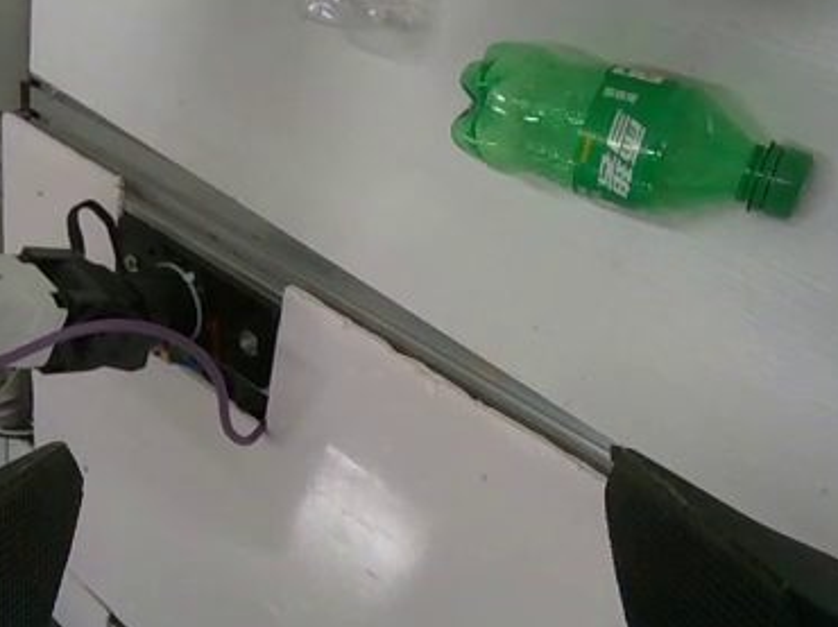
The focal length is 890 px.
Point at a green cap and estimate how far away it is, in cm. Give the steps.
Position in the image: (777, 173)
Endpoints: (763, 212), (787, 149)
Apparent span = sqrt((787 - 763)**2 + (212 - 149)**2) = 67 px
Actual span ~ 2.8 cm
Distance from the camera = focal length * actual span / apparent span = 890 * 2.8 / 67 = 37.2 cm
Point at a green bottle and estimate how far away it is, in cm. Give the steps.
Position in the image: (637, 139)
Endpoints: (467, 92), (802, 183)
Apparent span = sqrt((802 - 467)**2 + (183 - 92)**2) = 347 px
Actual span ~ 15.6 cm
Distance from the camera = focal length * actual span / apparent span = 890 * 15.6 / 347 = 40.0 cm
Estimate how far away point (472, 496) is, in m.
0.571
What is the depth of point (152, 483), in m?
0.838
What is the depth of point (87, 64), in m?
0.732
